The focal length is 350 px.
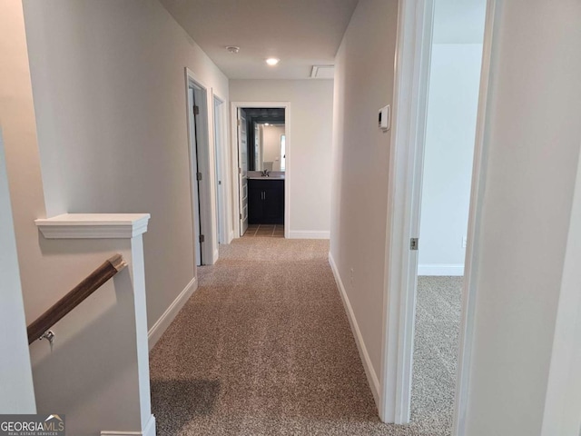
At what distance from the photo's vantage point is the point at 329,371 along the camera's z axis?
2.09m

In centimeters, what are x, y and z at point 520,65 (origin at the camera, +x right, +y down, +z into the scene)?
(48, -32, 73)

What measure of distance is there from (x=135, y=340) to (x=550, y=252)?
4.79 ft

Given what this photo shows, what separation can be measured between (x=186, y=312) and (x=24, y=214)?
1709 mm

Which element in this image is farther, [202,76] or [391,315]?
[202,76]

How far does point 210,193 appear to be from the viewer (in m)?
4.03

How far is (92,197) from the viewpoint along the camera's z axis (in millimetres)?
1738

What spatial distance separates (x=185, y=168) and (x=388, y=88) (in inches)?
80.9

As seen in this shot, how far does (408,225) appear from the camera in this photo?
5.08ft

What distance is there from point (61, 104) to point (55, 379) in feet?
3.85

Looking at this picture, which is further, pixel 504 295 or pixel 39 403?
pixel 39 403

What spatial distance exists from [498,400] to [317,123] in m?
4.76

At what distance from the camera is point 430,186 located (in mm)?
3684

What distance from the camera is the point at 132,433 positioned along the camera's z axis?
4.91 ft

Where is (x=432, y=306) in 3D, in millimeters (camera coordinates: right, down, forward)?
(1232, 767, 3021)

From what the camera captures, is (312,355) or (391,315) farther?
(312,355)

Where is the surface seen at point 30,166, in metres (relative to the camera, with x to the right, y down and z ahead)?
(-1.04, -0.21, 1.40)

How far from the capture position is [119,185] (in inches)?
78.7

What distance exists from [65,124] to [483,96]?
5.34ft

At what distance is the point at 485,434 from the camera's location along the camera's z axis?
861 millimetres

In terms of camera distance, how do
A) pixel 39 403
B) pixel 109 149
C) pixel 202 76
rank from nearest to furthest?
pixel 39 403 < pixel 109 149 < pixel 202 76

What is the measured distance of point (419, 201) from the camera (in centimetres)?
154

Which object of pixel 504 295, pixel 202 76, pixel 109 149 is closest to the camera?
pixel 504 295
